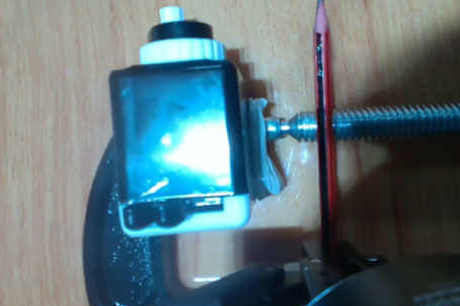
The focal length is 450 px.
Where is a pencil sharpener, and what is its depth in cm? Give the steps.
Location: (177, 93)
Endpoints: (113, 125), (244, 115)
Size in pixels = √((244 - 113)² + (125 - 115)²) = 131 px
Actual size ≈ 4.4 cm
Depth = focal length × actual size / size in pixels = 450 × 4.4 / 131 = 15.1 cm
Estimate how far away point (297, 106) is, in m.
0.23
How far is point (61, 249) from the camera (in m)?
0.24
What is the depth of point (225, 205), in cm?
15.0
